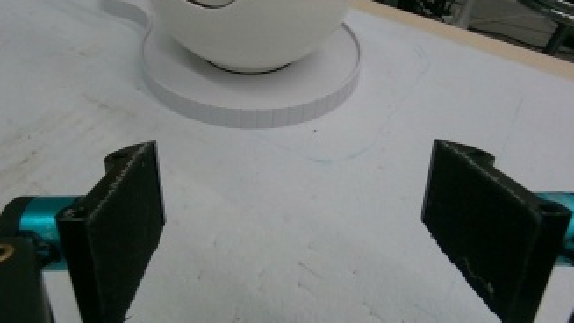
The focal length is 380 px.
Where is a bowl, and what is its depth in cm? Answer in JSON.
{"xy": [250, 28], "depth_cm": 21.4}
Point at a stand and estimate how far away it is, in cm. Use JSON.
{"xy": [260, 90], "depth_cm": 25.2}
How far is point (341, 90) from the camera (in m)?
0.26
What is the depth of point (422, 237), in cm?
19.4
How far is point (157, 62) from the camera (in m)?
0.27
